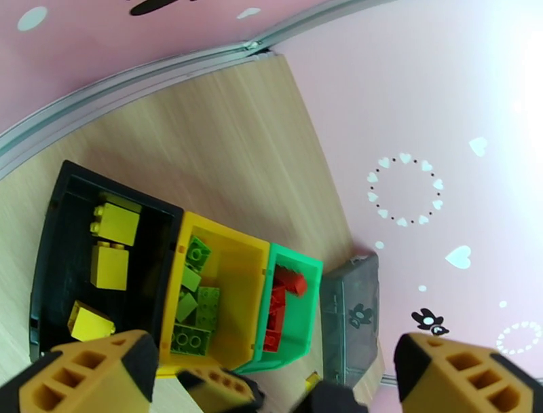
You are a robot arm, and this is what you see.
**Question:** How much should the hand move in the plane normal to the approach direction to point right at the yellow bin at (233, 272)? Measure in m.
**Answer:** left: 0.050 meters, down: 0.140 meters

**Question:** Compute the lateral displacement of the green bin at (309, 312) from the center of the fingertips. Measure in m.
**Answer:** right: 0.051 meters

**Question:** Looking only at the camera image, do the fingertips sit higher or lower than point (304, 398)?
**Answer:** higher

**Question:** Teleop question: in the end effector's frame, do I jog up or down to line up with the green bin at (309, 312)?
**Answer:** down

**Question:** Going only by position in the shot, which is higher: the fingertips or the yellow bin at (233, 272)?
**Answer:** the yellow bin at (233, 272)

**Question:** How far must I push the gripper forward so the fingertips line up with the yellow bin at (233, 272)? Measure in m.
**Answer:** 0.215 meters

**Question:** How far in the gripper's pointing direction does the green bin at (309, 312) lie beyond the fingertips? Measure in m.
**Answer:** 0.225 meters

